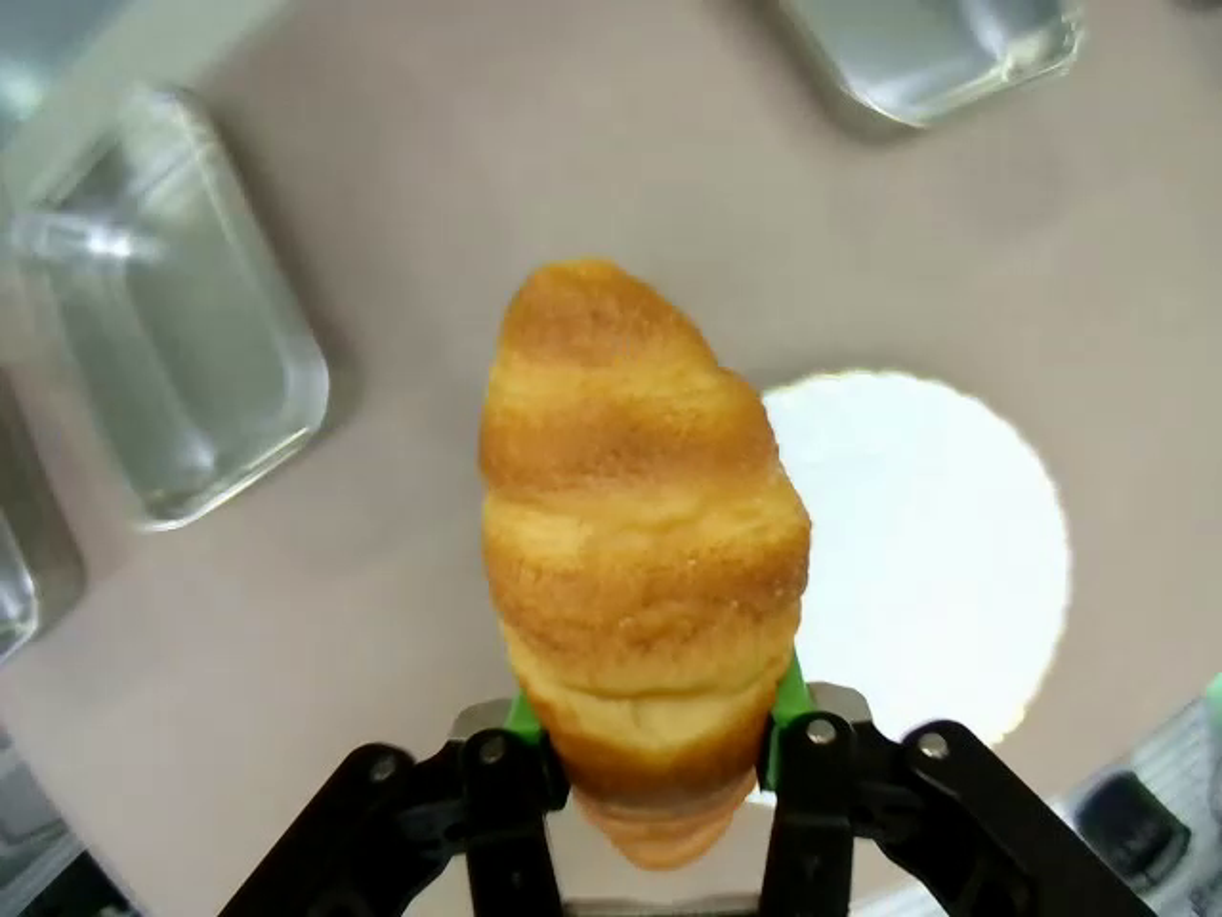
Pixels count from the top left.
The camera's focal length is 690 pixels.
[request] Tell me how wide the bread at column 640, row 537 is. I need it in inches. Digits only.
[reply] 2.1
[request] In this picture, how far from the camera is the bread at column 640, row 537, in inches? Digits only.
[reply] 4.0
